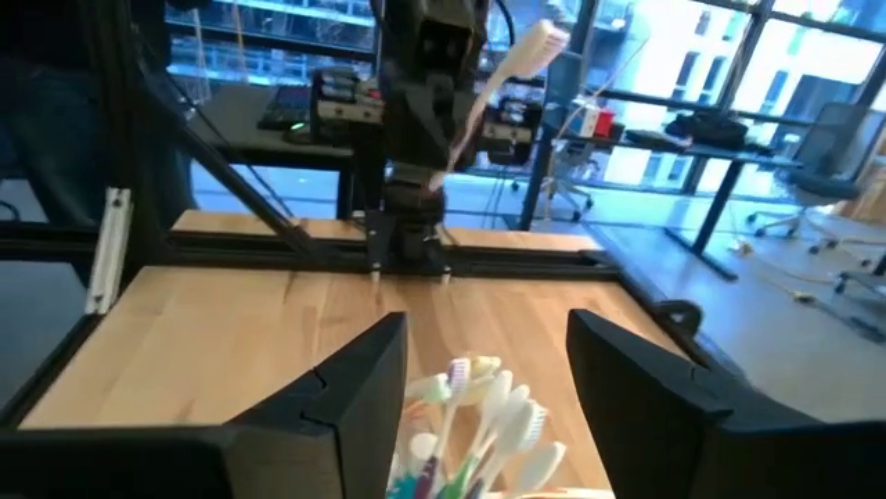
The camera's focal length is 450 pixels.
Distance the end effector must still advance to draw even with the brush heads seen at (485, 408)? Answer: About 0.126 meters.
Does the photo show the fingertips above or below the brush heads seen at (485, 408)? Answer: Above.
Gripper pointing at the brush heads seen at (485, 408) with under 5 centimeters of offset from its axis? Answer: No
